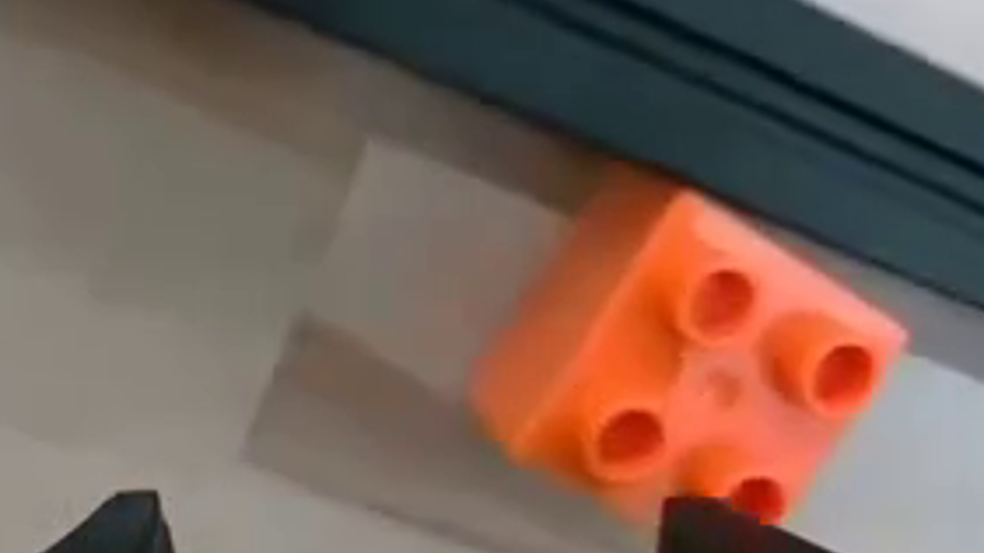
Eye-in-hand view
- how far away is the small orange four-stud block from the camera in this shot
- 0.120 metres.
- Planning a pinch grasp on the small orange four-stud block: how wide is it?
- 0.038 metres.
